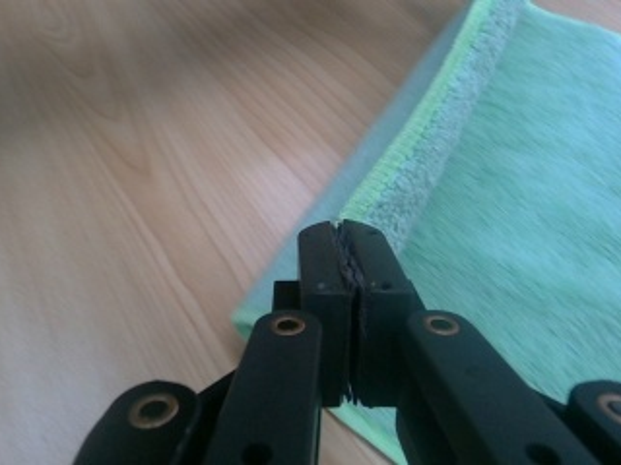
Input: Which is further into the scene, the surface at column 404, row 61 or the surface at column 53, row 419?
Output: That's the surface at column 404, row 61.
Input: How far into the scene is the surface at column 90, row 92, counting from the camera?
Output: 0.219 meters, roughly.
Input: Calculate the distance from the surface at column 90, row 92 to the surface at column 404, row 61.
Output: Around 0.168 meters.
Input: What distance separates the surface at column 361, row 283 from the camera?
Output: I'd say 0.079 meters.
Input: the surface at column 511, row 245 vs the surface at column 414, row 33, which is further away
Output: The surface at column 414, row 33 is more distant.
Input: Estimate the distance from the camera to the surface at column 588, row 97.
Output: Depth: 0.211 meters.
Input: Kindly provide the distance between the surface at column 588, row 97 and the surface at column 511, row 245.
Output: About 0.100 meters apart.
